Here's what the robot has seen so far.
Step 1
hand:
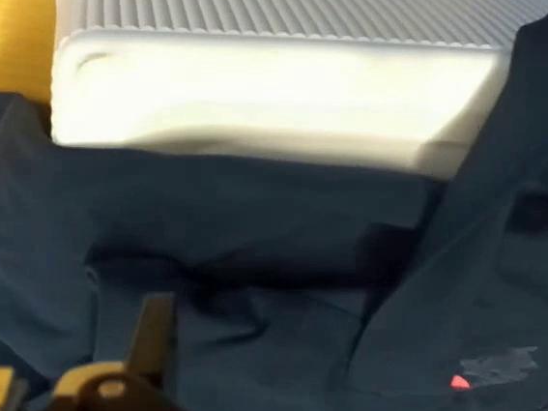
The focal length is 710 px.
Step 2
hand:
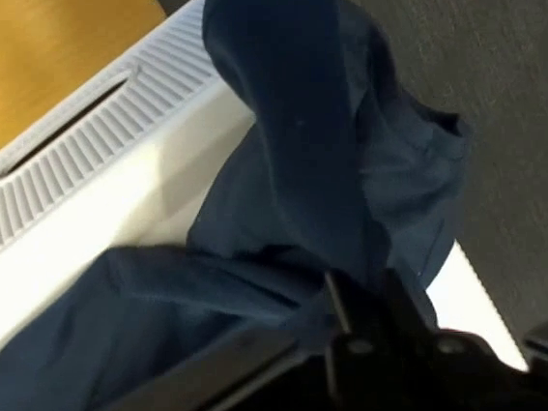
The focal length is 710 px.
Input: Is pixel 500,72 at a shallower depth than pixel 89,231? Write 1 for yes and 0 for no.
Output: 0
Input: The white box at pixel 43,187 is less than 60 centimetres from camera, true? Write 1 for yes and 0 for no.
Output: 1
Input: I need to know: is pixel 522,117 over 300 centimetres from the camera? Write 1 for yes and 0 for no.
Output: 0
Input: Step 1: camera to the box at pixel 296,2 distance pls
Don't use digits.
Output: thirty centimetres
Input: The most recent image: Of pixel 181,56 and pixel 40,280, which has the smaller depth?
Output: pixel 40,280
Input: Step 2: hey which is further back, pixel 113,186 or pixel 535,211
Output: pixel 535,211
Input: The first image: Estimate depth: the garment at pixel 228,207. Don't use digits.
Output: twenty-eight centimetres
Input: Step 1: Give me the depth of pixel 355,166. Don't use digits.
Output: twenty-eight centimetres
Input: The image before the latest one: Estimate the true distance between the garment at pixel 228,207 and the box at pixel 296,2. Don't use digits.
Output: nine centimetres
